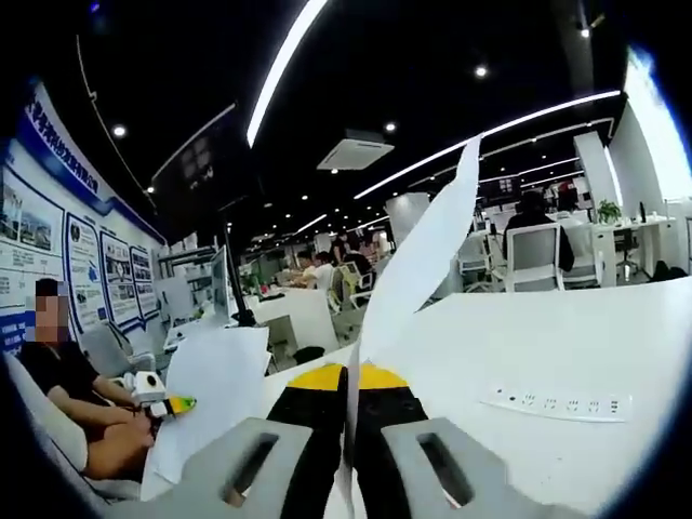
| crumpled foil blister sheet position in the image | No crumpled foil blister sheet in this image. |
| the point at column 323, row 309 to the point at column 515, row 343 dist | 193 cm. |
